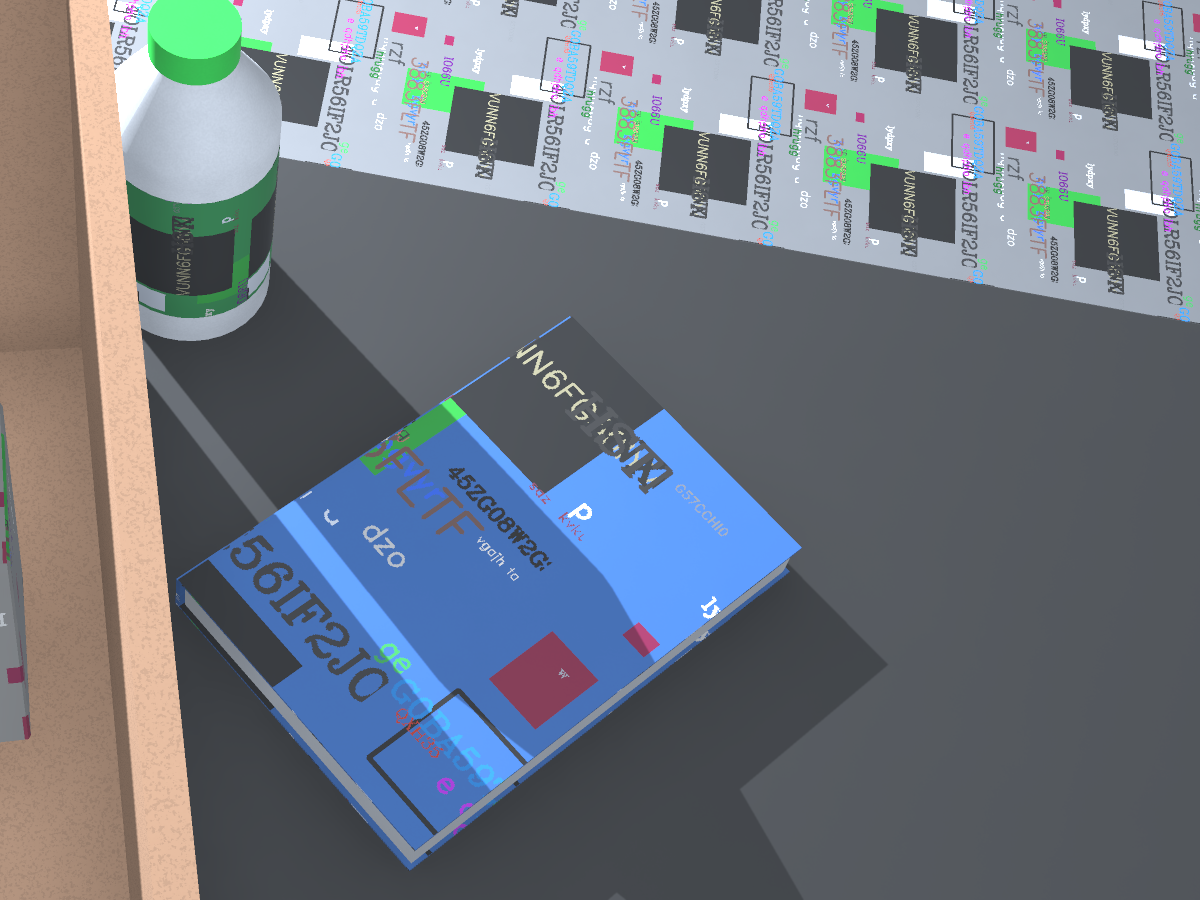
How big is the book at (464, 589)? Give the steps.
Physical size ≈ 18.2 cm
Edge pixels: (286, 730), (677, 422)
Size in pixels = √((677 - 286)² + (730 - 422)²) = 498 px
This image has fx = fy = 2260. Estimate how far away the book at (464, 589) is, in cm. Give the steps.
Distance = focal length · physical size / size in pixels = 2260 · 18.2 / 498 = 82.6 cm
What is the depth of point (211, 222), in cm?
77.2
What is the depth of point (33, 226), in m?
0.752
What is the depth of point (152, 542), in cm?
54.0
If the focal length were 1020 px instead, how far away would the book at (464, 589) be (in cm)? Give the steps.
Distance = focal length · physical size / size in pixels = 1020 · 18.2 / 498 = 37.3 cm
